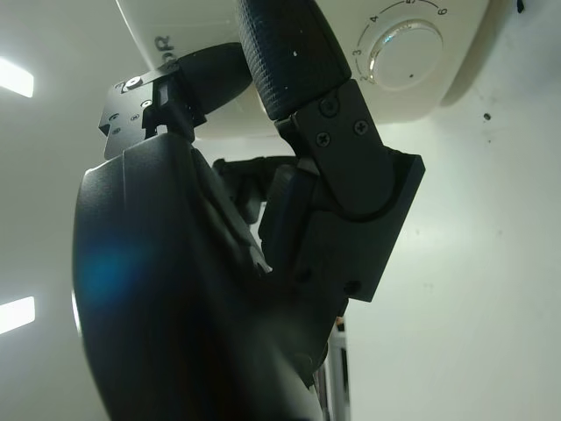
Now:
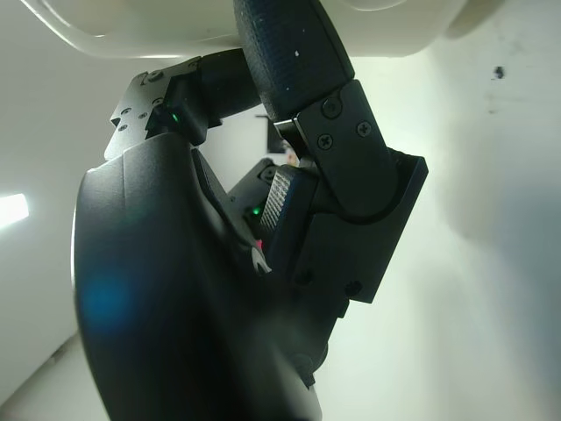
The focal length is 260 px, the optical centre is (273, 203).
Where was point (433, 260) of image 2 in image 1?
[481, 269]
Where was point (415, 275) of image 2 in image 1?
[468, 293]
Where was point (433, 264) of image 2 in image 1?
[482, 272]
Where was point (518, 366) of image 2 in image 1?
out of view
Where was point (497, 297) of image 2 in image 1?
[544, 269]
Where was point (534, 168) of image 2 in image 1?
[534, 165]
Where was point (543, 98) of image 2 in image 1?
[523, 122]
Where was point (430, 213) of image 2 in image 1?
[466, 231]
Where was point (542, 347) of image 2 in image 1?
out of view
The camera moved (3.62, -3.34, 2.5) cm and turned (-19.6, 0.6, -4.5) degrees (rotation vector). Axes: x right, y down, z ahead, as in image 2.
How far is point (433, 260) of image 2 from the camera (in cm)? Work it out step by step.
Same point in image 1: (481, 269)
Lens distortion: small
Corrected for the turn = (481, 269) rotated by (19.6, -0.6, 4.5) degrees = (467, 194)
Parallax in y = 194 - 260 = -66 px
Pixels from centre = 194 - 203 = -9 px
Depth = (focal length * move down - pixels from centre * move ahead) / parallax = (260 * (-3.34) - (-9) * 2.5) / (-66) = (-868.4 - (-22.5)) / (-66) = -845.9 / (-66) = 12.8 cm
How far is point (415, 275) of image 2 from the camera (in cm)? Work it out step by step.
Same point in image 1: (468, 293)
Lens distortion: small
Corrected for the turn = (468, 293) rotated by (19.6, -0.6, 4.5) degrees = (448, 214)
Parallax in y = 214 - 275 = -61 px
Pixels from centre = 214 - 203 = 11 px
Depth = (focal length * move down - pixels from centre * move ahead) / parallax = (260 * (-3.34) - 11 * 2.5) / (-61) = (-868.4 - 27.5) / (-61) = -895.9 / (-61) = 14.7 cm
